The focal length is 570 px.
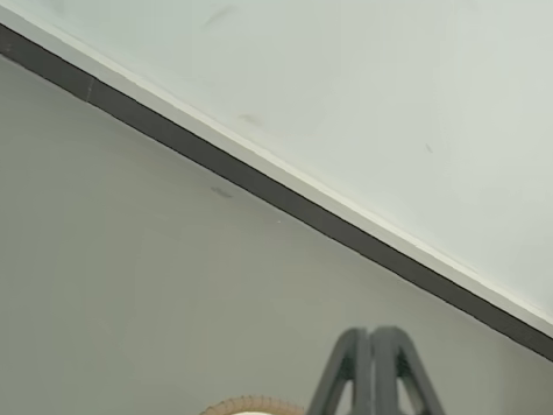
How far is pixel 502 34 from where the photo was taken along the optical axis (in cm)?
60.5

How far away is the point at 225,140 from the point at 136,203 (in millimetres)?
137

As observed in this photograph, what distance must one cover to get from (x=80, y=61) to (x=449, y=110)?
0.44 meters

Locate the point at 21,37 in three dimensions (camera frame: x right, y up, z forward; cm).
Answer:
(-29.5, 19.5, 75.0)

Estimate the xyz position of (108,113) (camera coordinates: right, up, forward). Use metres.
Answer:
(-0.210, 0.116, 0.791)

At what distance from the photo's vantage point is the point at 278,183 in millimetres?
783

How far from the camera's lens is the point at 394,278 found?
0.83m

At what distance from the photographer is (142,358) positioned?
57.9cm

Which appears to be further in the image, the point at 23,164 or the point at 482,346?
the point at 482,346

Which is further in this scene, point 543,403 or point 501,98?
point 543,403

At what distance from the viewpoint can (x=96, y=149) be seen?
29.29 inches

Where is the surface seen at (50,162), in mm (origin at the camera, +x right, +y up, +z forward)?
(-252, 48, 702)

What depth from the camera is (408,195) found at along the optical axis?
0.75m

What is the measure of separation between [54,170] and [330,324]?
1.206 feet

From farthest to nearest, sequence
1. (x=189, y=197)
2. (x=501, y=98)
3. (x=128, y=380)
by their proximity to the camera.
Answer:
1. (x=189, y=197)
2. (x=501, y=98)
3. (x=128, y=380)

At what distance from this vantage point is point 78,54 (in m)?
0.74

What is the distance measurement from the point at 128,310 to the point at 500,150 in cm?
46.7

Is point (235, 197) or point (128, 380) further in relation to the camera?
point (235, 197)

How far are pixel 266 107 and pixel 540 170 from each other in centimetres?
34.8

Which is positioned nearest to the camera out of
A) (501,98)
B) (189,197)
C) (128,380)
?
(128,380)

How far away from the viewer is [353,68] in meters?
0.67

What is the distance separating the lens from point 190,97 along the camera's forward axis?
749 mm

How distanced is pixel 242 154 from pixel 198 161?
0.07 meters
